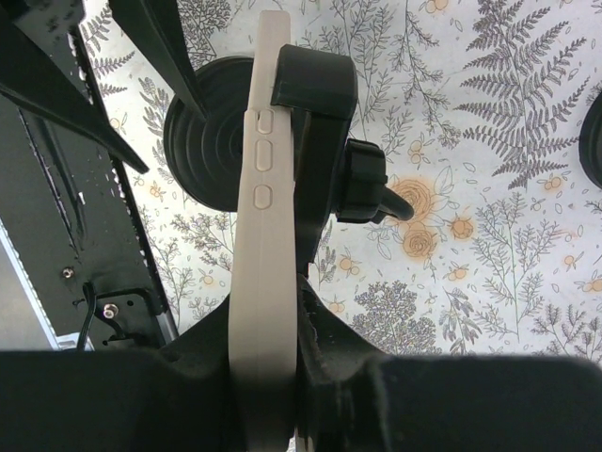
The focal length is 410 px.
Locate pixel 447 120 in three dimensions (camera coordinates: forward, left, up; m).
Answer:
(0.334, -0.116, 0.085)

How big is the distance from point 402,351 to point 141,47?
0.354 meters

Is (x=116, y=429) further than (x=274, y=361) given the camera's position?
No

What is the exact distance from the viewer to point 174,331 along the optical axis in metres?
0.401

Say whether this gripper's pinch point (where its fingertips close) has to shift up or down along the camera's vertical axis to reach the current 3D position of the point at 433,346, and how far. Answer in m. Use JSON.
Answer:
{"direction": "down", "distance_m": 0.100}

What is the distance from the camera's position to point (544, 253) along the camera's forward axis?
380 millimetres

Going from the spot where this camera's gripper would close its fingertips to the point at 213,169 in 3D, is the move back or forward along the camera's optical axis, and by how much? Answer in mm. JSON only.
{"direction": "forward", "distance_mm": 142}

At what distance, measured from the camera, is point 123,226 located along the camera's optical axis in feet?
1.171

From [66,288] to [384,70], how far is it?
0.344 m

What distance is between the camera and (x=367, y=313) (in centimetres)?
39.7

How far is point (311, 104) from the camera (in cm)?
10.6

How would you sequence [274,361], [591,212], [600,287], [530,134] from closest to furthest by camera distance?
[274,361], [530,134], [591,212], [600,287]

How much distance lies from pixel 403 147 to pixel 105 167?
0.824ft

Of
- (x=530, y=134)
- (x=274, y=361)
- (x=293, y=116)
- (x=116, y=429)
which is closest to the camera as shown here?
(x=116, y=429)

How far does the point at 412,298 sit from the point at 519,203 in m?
0.124

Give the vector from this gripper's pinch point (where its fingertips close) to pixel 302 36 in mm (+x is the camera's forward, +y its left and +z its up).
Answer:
(159, -11, 163)

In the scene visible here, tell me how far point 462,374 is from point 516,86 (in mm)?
352

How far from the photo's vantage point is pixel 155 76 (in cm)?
31.4

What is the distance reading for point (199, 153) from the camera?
285 millimetres

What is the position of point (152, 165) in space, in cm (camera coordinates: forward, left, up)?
(33.9, 12.6, 5.2)

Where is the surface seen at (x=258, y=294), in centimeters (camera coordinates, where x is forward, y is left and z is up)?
(7.6, 0.8, -1.3)

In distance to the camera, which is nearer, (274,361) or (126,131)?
(274,361)

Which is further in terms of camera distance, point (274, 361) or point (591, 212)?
point (591, 212)

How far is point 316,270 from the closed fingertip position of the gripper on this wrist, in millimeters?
233

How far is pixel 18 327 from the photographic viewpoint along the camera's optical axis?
1.282 feet

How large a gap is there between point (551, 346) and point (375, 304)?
0.608ft

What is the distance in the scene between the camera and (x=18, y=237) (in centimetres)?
35.4
